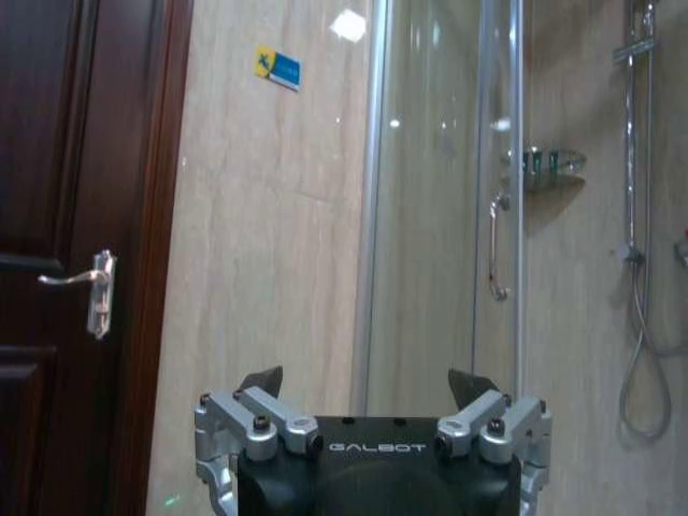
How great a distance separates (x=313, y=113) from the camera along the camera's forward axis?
97.8 centimetres

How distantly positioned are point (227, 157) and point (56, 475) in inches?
24.90

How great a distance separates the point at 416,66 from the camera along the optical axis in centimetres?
99.4

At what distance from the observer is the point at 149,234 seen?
0.751 metres

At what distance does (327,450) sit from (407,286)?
77.7 centimetres

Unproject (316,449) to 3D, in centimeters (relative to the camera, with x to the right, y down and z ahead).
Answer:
(-1.2, 5.4, 13.5)

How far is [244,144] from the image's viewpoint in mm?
880

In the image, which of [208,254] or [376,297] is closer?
[208,254]

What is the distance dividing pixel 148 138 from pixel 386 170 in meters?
0.606

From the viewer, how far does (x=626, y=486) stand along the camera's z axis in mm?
1110

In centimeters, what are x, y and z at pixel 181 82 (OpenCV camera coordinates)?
(-37.7, -30.9, 79.8)

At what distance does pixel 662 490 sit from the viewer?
1.043m

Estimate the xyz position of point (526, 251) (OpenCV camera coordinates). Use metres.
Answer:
(0.744, -0.039, 1.451)

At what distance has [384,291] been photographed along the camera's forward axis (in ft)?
3.189

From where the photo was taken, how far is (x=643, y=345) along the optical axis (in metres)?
1.121

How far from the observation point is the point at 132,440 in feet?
2.368

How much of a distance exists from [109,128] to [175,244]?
0.849 feet

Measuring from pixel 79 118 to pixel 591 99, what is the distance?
5.375ft

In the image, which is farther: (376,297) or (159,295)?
(376,297)

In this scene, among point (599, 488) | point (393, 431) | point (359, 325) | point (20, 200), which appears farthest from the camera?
point (599, 488)

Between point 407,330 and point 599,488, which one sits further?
point 599,488

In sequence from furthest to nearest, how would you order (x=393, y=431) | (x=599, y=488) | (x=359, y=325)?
1. (x=599, y=488)
2. (x=359, y=325)
3. (x=393, y=431)

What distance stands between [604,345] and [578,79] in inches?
30.51
